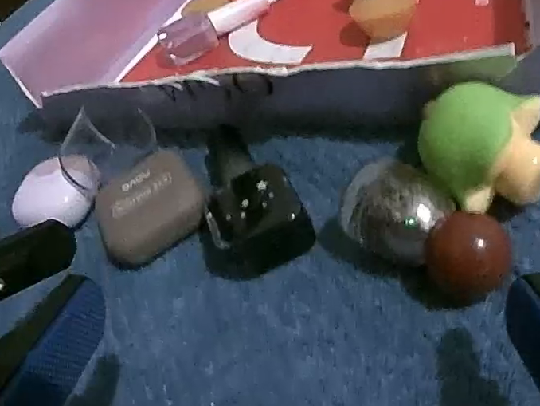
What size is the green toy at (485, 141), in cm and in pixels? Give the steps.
Actual span ≈ 3.8 cm
Edge pixels: (475, 82), (494, 195)
Apparent span = √((494 - 475)² + (195 - 82)²) = 115 px
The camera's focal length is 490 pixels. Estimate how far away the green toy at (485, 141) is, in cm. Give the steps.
Distance = focal length · actual span / apparent span = 490 · 3.8 / 115 = 16.2 cm
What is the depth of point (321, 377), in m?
0.137
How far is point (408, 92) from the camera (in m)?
0.184
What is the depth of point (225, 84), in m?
0.208
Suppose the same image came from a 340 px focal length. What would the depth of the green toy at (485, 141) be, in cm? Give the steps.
Distance = focal length · actual span / apparent span = 340 · 3.8 / 115 = 11.2 cm
